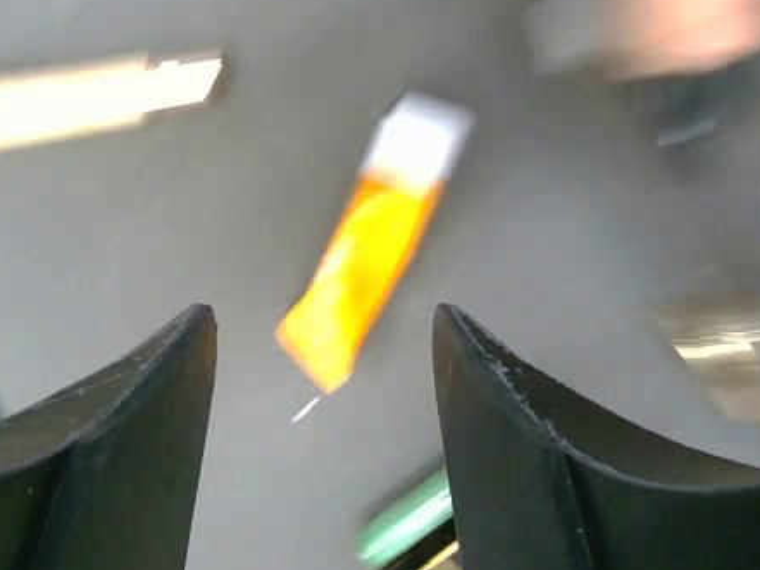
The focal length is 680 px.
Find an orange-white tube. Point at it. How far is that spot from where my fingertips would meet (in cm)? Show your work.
Where the fingertips would meet: pixel (324, 319), depth ≈ 14.9 cm
Orange-white tube: pixel (419, 136), depth ≈ 25.7 cm
Ahead = object depth − fingertip depth = 25.7 − 14.9 = 10.8 cm
Right of the fingertips ≈ 3.4 cm
Down from the fingertips ≈ -5.5 cm
Total distance = √(ahead² + right² + down²) = √(10.8² + 3.4² + (-5.5)²) = 12.6 cm
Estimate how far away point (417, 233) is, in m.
0.286
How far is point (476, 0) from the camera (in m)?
0.267
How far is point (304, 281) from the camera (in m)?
0.291
